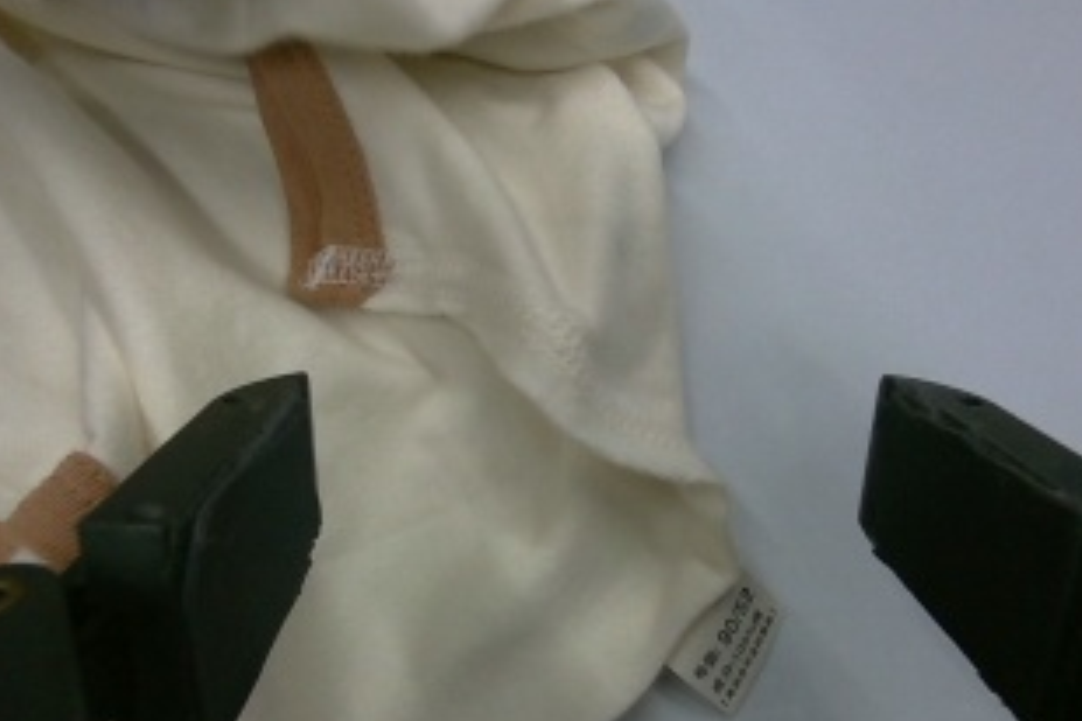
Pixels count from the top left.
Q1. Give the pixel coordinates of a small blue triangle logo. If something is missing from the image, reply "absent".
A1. absent

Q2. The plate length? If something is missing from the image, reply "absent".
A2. absent

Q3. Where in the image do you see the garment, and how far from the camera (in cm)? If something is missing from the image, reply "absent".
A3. (558, 390), 10.3 centimeters

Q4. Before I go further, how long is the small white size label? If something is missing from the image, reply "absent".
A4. 1.9 centimeters

